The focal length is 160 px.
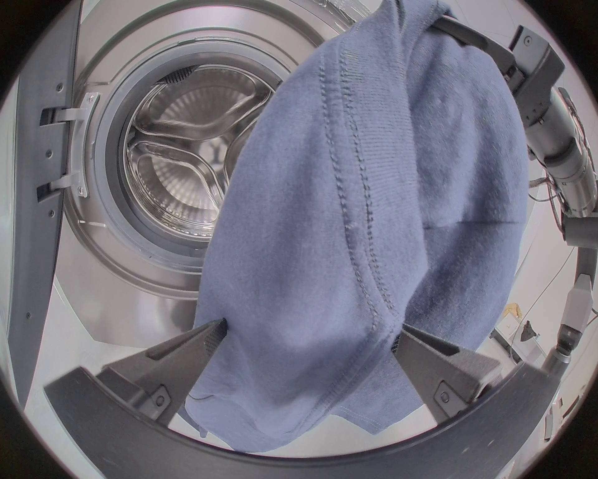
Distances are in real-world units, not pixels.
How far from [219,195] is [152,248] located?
0.314 meters

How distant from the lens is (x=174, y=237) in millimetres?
247

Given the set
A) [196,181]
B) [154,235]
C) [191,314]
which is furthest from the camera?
[196,181]

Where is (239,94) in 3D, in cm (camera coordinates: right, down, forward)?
(-16.3, -39.8, 34.2)

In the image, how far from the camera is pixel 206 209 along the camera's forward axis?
18.17 inches

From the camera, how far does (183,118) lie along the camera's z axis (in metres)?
0.305

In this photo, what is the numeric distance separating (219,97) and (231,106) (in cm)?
4.3

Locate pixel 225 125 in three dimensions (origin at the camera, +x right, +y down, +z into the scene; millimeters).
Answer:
(-198, -306, 362)

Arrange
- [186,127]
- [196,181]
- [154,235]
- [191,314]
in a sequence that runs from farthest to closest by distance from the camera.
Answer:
[196,181], [186,127], [191,314], [154,235]

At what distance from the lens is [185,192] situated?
40.2 centimetres

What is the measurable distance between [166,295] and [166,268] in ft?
0.199

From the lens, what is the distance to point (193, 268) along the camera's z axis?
0.230 meters

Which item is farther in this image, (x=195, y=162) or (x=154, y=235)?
(x=195, y=162)

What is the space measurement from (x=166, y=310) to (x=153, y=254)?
12.7 centimetres

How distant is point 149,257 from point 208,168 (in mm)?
318

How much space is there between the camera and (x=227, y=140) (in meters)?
0.386

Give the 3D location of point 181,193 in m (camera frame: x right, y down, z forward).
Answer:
(-0.338, -0.130, 0.396)

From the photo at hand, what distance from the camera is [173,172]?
36.5 centimetres

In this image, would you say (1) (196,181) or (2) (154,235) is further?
(1) (196,181)

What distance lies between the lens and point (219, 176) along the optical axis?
0.432 metres

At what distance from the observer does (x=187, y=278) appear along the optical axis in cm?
23.3

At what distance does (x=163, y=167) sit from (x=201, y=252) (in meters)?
0.315

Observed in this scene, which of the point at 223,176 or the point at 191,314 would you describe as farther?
the point at 223,176
